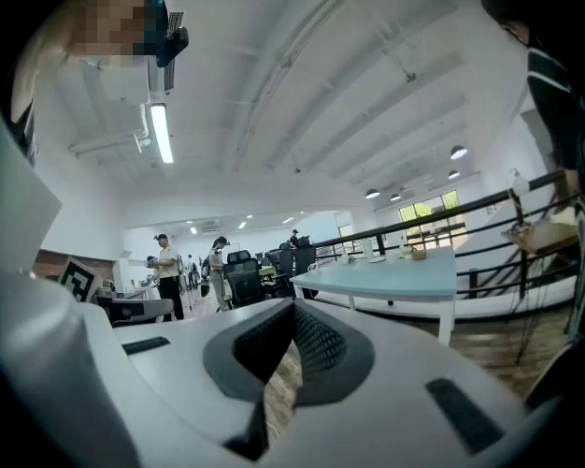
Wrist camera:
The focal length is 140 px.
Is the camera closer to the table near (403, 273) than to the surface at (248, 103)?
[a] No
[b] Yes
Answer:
b
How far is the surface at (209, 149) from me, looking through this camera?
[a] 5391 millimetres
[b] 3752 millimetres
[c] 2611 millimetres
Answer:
c
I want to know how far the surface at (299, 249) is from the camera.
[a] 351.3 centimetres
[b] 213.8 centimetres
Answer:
b
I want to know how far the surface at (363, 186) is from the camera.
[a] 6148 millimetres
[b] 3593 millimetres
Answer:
a
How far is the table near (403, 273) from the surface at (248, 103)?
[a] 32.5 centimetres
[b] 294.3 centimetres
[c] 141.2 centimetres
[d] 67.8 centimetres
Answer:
b
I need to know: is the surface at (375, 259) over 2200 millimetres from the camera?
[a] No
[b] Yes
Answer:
a
